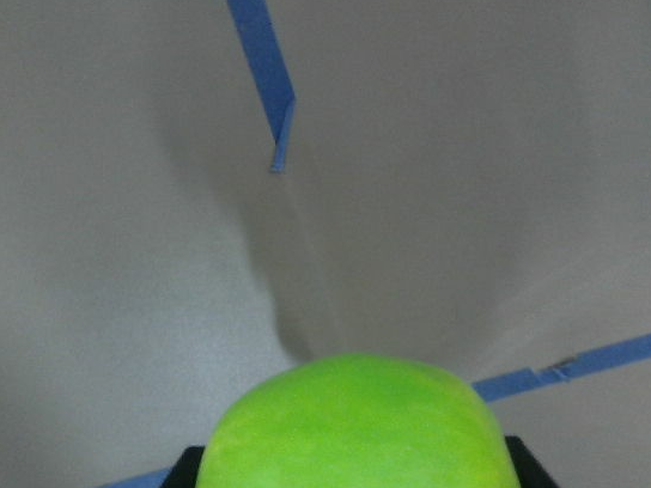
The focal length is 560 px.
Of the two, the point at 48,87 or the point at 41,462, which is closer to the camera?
the point at 48,87

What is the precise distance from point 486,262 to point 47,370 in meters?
0.15

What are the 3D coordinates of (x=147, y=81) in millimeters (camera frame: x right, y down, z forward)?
(-51, -46, 159)

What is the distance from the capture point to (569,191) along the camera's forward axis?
0.570 feet

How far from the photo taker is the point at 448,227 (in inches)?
6.96

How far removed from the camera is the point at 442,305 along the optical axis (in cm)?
18.6

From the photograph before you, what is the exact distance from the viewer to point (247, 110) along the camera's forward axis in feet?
0.53

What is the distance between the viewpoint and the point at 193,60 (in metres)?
0.16

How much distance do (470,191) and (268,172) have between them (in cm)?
6.2

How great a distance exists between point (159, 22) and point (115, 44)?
0.01m

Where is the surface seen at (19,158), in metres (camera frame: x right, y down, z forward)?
(-0.092, -0.026, 0.166)

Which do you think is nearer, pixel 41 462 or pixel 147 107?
pixel 147 107

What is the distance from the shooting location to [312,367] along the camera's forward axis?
150mm

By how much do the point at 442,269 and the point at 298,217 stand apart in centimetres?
5.0

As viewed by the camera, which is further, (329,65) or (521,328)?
(521,328)

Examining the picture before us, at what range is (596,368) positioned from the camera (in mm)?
196

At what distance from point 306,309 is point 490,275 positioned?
61 mm

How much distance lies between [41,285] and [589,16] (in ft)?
0.60

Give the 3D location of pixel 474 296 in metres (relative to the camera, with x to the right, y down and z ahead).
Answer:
(0.049, 0.017, 0.185)

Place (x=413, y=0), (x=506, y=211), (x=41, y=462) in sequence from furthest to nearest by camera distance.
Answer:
(x=41, y=462)
(x=506, y=211)
(x=413, y=0)

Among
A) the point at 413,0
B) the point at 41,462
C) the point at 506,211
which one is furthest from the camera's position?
the point at 41,462

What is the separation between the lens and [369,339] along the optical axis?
0.19 m

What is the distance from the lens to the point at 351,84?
16.1cm
